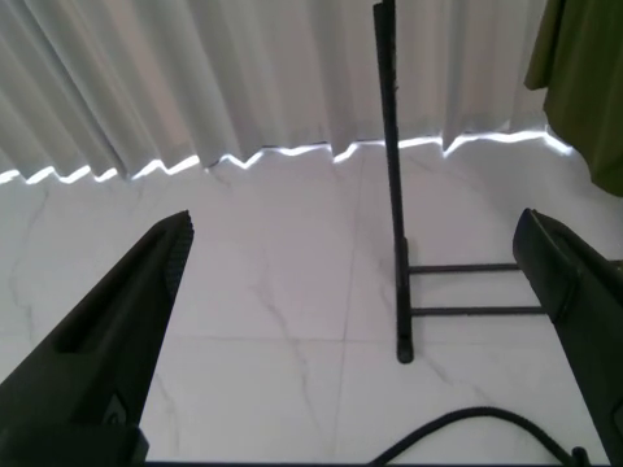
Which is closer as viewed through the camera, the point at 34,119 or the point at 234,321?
the point at 234,321

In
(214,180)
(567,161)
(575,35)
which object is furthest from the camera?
(214,180)

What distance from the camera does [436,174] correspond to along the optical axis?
1.50 metres

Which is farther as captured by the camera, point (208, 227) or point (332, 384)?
point (208, 227)

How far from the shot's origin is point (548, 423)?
2.838 feet

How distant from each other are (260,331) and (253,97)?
2.988ft

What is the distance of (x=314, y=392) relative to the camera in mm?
1007

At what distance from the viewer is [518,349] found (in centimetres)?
99.0

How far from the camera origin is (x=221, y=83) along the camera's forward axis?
1508 mm

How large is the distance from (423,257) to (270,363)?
53.4cm

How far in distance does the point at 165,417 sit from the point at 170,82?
3.647 ft

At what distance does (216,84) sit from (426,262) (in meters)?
0.95

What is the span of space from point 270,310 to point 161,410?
374mm

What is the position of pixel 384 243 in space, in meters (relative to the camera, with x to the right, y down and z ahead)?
(0.230, 0.031, 1.307)

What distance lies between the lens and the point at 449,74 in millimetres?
1394

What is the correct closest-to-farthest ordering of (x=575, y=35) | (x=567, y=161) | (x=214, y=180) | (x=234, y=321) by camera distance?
(x=575, y=35), (x=234, y=321), (x=567, y=161), (x=214, y=180)

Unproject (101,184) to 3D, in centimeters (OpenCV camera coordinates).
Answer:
(-91.2, -21.2, 184.7)

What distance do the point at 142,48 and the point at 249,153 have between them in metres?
0.54

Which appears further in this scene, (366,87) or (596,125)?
(366,87)

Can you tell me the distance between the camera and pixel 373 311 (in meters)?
1.14

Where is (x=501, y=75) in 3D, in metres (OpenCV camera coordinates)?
(0.648, -0.537, 1.412)

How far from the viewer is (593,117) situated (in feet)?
2.41

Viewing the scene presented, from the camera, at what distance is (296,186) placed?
5.248 feet
